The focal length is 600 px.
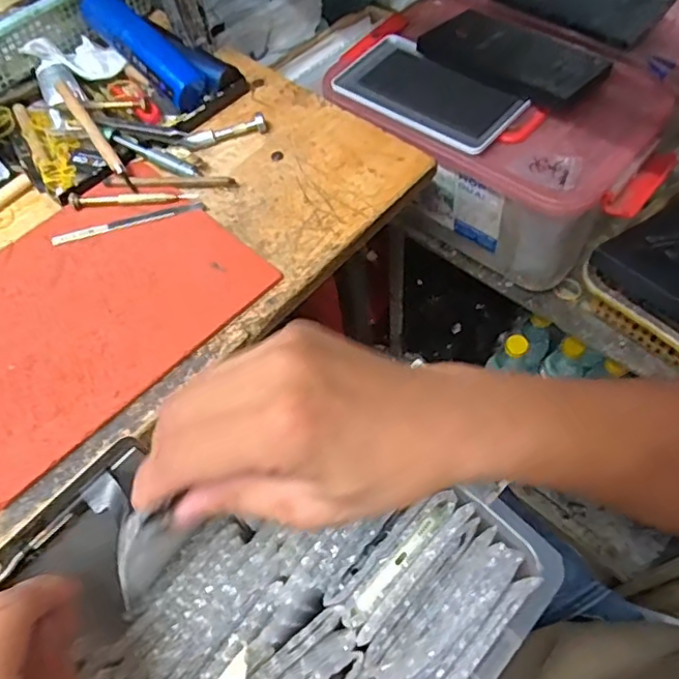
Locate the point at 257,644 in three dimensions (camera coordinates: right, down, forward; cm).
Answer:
(-4.1, 15.2, 29.8)

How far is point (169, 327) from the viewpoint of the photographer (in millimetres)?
450

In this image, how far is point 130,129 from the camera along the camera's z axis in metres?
0.532

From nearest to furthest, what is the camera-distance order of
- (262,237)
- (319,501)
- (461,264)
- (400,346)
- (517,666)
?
(319,501) → (517,666) → (262,237) → (461,264) → (400,346)

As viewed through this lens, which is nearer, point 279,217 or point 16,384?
point 16,384

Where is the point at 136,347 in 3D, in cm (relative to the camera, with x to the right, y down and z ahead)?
(-15.0, 0.6, 44.4)

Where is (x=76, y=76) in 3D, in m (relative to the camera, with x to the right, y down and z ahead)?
(-0.250, -0.250, 0.573)

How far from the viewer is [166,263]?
480mm

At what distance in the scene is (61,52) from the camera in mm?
592

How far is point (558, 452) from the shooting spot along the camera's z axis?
0.277 metres

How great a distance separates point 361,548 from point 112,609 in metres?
0.144

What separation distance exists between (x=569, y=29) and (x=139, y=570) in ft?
2.025

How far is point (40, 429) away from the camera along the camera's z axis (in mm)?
417

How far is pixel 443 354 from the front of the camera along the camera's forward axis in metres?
0.971

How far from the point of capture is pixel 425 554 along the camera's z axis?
0.315 metres

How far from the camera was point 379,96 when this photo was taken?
599mm

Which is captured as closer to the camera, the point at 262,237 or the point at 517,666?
the point at 517,666

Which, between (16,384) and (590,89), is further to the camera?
(590,89)

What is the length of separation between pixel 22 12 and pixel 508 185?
47.1cm

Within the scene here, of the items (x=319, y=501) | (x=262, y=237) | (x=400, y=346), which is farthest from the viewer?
(x=400, y=346)

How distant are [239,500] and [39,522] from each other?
0.315 ft

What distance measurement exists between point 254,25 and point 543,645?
2.304 ft

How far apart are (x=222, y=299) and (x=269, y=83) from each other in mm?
253
